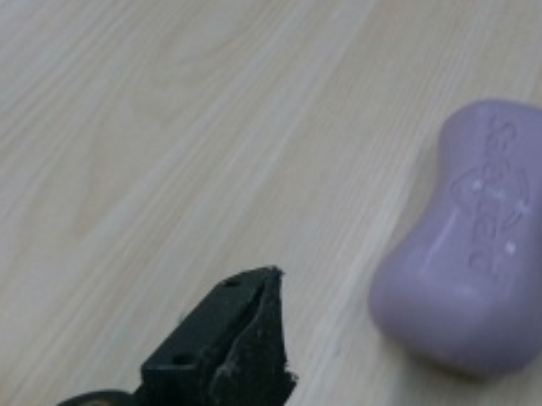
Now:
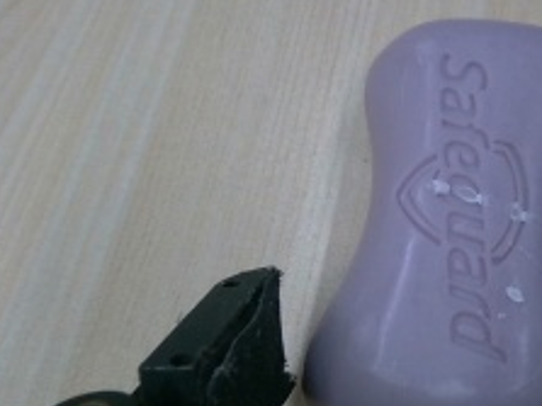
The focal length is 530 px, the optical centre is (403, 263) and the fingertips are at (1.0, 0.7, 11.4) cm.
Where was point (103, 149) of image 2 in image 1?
[256, 145]
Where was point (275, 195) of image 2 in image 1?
[365, 192]
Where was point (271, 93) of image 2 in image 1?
[374, 129]
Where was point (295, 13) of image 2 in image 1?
[400, 84]
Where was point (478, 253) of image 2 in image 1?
[493, 223]
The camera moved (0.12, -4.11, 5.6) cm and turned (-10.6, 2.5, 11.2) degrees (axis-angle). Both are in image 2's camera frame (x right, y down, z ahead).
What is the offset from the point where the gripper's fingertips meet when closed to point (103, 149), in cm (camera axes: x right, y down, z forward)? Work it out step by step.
In image 1: (256, 145)
Lens distortion: small
With the camera's turn undone = (256, 145) rotated by (10.6, -2.5, -11.2) degrees = (190, 71)
Parallax in x = 190 - 103 = 87 px
Pixels from centre = 190 - 403 = -213 px
Depth = (focal length × move right - pixels from centre × move ahead) / parallax = (530 × 0.12 - (-213) × 5.6) / 87 = (63.6 - (-1192.8)) / 87 = 1256.4 / 87 = 14.4 cm
Right of the camera = (x - centre x) × depth / focal length = (103 - 403) × 14.4 / 530 = -8.2 cm
Down from the camera = (y - centre y) × depth / focal length = (149 - 263) × 14.4 / 530 = -3.1 cm
Offset = (right, down, depth) - fingertips = (-8.2, -3.1, 14.4) - (1.0, 0.7, 11.4) = (-9.2, -3.8, 3.0) cm
Is that point where the fingertips would close? no
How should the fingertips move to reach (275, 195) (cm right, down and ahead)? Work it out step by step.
In image 1: (365, 192)
Lens distortion: small
With the camera's turn undone = (365, 192) rotated by (10.6, -2.5, -11.2) degrees = (316, 100)
Parallax in y = 100 - 195 = -95 px
Pixels from centre = 100 - 263 = -163 px
Depth = (focal length × move down - pixels from centre × move ahead) / parallax = (530 × (-4.11) - (-163) × 5.6) / (-95) = (-2178.3 - (-912.8)) / (-95) = -1265.5 / (-95) = 13.3 cm
Right of the camera = (x - centre x) × depth / focal length = (275 - 403) × 13.3 / 530 = -3.2 cm
Down from the camera = (y - centre y) × depth / focal length = (195 - 263) × 13.3 / 530 = -1.7 cm
Offset = (right, down, depth) - fingertips = (-3.2, -1.7, 13.3) - (1.0, 0.7, 11.4) = (-4.2, -2.4, 1.9) cm
Is that point where the fingertips would close? no
